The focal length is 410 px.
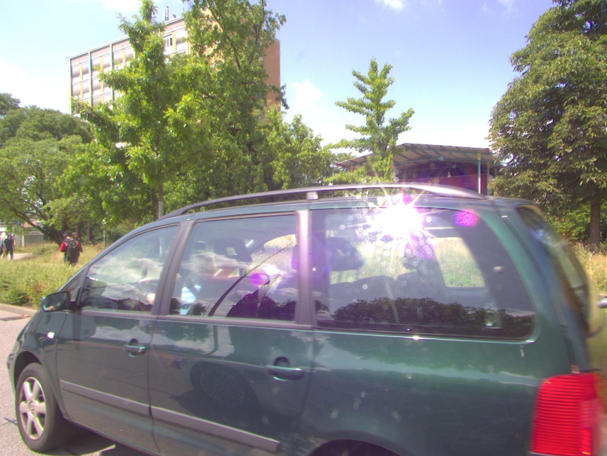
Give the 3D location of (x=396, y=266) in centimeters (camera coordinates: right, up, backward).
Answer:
(39, -15, -166)

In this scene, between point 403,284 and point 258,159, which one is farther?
point 258,159

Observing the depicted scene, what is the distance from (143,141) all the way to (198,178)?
13.3 m

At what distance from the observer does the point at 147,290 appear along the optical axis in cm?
300

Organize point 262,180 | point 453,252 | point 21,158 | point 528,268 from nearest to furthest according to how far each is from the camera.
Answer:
point 528,268 → point 453,252 → point 262,180 → point 21,158

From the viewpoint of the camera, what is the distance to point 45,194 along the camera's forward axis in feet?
102

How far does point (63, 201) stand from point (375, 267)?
97.2ft

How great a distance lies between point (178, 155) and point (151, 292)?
17.5 feet

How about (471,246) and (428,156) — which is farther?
(428,156)

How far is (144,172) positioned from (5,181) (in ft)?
97.7

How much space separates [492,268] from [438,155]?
1892 inches

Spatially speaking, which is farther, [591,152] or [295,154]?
[295,154]

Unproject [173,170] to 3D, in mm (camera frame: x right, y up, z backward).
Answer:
(-2505, 1070, -8257)

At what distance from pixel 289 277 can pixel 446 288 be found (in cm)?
115

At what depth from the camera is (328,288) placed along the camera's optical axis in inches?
140

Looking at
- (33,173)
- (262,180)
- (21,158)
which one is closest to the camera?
(262,180)

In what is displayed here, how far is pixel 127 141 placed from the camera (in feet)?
25.4

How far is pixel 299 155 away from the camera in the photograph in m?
17.1

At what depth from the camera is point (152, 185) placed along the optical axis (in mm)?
8019

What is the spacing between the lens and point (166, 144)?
796 cm

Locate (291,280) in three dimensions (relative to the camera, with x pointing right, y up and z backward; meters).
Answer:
(-0.09, -0.38, -3.08)

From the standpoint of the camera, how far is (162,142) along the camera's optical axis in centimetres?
872

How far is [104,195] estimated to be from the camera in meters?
18.1
